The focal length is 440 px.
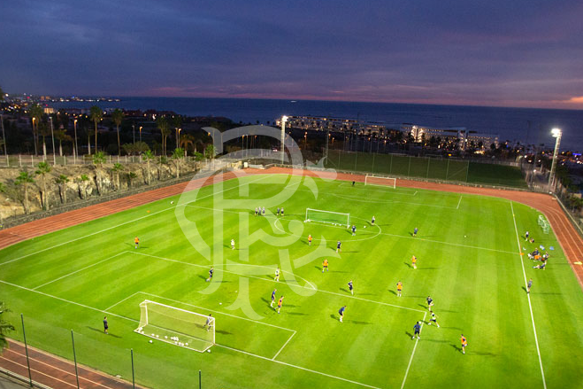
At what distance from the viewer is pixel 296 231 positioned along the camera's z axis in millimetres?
48992

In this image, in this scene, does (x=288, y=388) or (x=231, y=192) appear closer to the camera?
(x=288, y=388)

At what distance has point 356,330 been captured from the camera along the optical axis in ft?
93.3

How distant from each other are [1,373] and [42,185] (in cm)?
4111

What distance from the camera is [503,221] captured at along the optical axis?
191 ft

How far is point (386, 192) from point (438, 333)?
46.6m

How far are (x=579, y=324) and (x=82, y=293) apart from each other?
35723mm

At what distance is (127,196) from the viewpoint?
6193 cm

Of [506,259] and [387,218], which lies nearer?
[506,259]

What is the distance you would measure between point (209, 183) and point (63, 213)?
27.2 metres

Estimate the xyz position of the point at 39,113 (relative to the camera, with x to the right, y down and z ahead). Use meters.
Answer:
(-42.59, -13.52, 71.37)

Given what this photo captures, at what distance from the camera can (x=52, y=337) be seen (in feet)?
83.4

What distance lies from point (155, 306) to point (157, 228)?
819 inches

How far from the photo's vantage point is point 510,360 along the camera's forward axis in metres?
26.4

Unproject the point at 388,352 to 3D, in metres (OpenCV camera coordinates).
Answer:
(5.82, 9.55, 26.28)

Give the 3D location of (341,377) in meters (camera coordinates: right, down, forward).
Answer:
(2.73, 10.04, 23.61)

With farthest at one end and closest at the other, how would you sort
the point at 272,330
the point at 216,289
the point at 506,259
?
the point at 506,259 > the point at 216,289 > the point at 272,330

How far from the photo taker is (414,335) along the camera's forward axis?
92.7 feet

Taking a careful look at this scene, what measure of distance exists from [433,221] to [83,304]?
4239cm

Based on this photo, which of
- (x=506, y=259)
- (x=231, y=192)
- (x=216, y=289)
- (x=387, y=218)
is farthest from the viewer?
(x=231, y=192)

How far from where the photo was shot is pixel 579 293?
36.9 m

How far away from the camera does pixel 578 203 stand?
62.9 meters

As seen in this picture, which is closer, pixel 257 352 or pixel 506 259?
pixel 257 352
